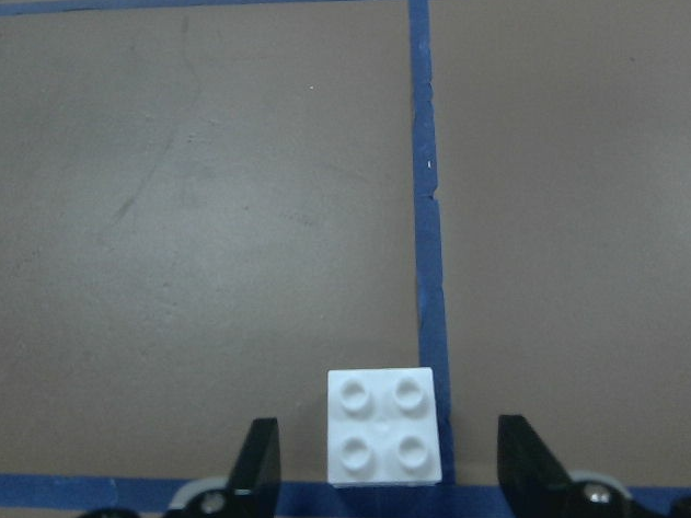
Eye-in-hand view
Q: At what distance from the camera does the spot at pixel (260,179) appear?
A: about 8.5 in
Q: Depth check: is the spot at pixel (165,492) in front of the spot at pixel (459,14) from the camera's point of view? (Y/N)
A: Y
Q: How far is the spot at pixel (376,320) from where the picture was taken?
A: about 7.2 in
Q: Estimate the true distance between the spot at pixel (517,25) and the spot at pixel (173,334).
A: about 8.3 in
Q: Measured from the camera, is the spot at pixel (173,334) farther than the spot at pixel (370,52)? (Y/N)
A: N
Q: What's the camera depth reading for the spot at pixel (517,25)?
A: about 9.7 in
